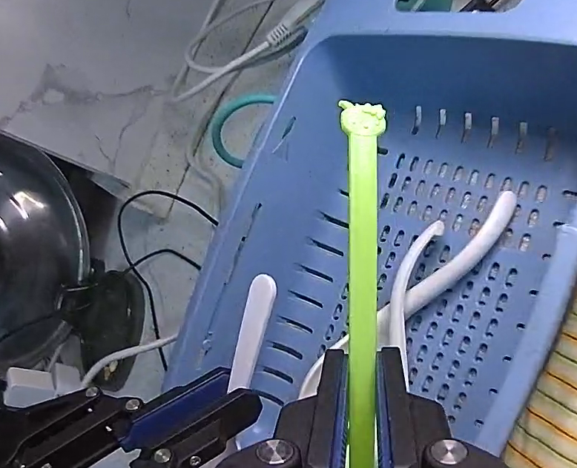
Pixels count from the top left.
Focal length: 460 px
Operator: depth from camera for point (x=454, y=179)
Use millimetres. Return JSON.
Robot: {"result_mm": 246}
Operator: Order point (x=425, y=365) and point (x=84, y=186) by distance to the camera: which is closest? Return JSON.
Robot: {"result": "point (x=425, y=365)"}
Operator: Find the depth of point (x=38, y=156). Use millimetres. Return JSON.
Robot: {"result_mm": 490}
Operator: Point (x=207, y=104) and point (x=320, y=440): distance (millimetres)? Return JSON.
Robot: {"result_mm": 413}
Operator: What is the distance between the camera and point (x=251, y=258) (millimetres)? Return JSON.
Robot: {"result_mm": 261}
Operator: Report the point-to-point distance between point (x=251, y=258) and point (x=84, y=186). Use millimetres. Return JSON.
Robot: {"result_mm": 376}
